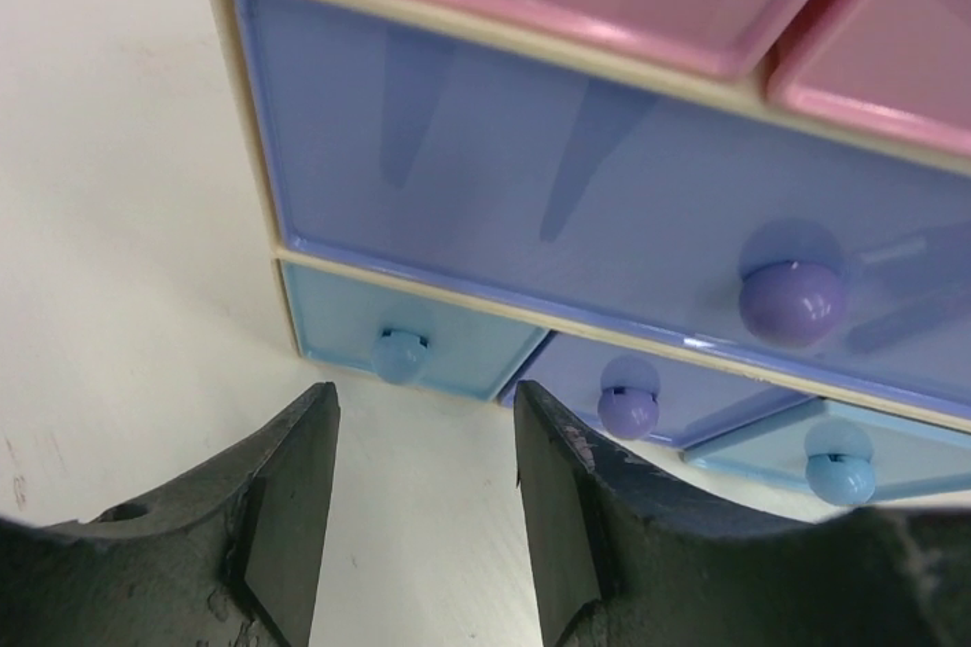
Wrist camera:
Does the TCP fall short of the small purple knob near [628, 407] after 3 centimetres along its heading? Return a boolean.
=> false
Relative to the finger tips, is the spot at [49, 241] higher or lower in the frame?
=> higher
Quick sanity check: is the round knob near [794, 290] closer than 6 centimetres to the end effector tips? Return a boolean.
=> false
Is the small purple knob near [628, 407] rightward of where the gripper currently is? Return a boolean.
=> true
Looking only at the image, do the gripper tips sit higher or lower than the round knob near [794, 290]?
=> lower
